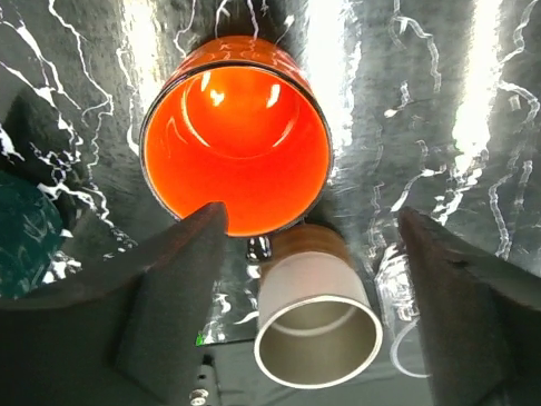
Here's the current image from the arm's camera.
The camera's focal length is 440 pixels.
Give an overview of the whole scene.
A wrist or gripper camera looks down at a glossy black surface with white marbling, with dark gripper fingers reaching in from the lower corners. A bright orange cup-like vessel sits near the top center, and a smaller brown and cream cup is below it. A dark green object is partly visible at the left edge, and something clear and shiny lies on the right.
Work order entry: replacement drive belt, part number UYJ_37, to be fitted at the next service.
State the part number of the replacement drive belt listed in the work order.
The part number of the replacement drive belt is UYJ_37.
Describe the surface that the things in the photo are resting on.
They are on a shiny black surface with a white, marble-like vein pattern.
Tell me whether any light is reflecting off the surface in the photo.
Yes, bright streaks of light are reflecting off the glossy surface.
Compared with the jaws, is the orange mug near 237,150 on the left or the right? Reply in plain English.
Relative to the gripper, the orange mug near 237,150 is on the left.
Are my fingertips within 30 cm of the brown-and-cream cup near 317,317?
Yes
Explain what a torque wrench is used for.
A torque wrench is used to tighten a bolt or nut to a specific torque.
